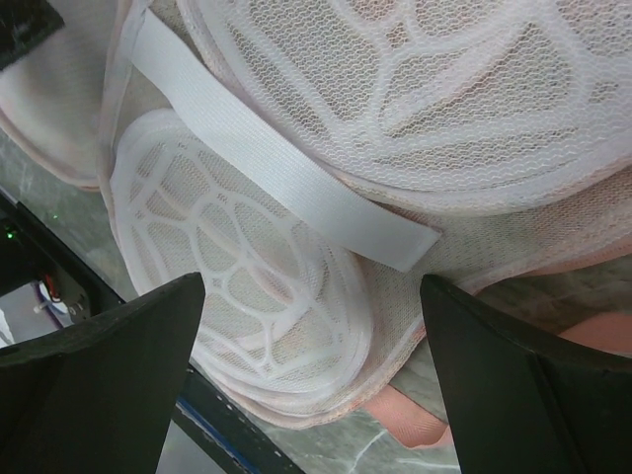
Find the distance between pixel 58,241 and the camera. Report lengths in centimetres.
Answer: About 35.1cm.
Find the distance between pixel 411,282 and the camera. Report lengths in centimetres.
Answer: About 15.1cm.
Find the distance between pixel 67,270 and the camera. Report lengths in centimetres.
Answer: About 35.1cm.
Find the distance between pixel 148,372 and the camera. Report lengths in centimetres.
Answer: About 10.6cm.
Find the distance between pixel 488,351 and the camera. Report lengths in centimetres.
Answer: About 8.9cm.
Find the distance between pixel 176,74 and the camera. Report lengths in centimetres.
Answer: About 15.0cm.
